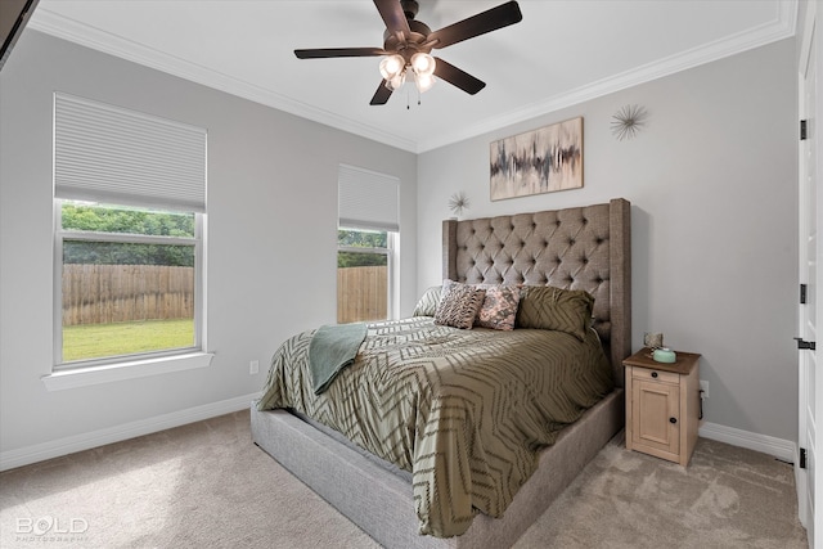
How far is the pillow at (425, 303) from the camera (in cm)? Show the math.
Edges: (438, 285), (422, 317)
Actual size ≈ 31.3 cm
Size in the image = √((438 − 422)² + (317 − 285)²) = 36 px
Focal length ≈ 380 px
Depth = focal length × actual size ÷ size in the image = 380 × 31.3 ÷ 36 = 330.4 cm
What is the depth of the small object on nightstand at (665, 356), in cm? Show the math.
Edges: (651, 355), (676, 355)
Actual size ≈ 15.4 cm
Size in the image = 676 − 651 = 25 px
Depth = focal length × actual size ÷ size in the image = 380 × 15.4 ÷ 25 = 234.1 cm
